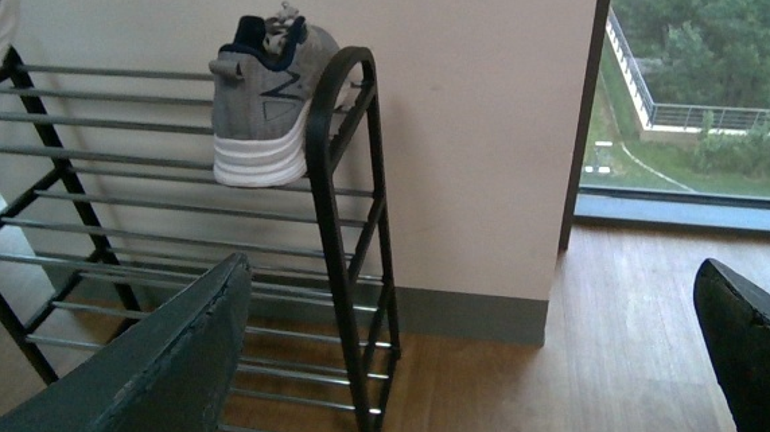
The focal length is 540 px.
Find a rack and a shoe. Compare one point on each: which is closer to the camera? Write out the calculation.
Rack: at (125, 216), depth ≈ 81.8 cm
Shoe: at (269, 70), depth ≈ 43.6 cm
Comparison: 43.6 < 81.8
Closer: shoe
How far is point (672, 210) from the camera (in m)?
1.204
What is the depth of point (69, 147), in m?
0.764
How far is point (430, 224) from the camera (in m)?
0.740
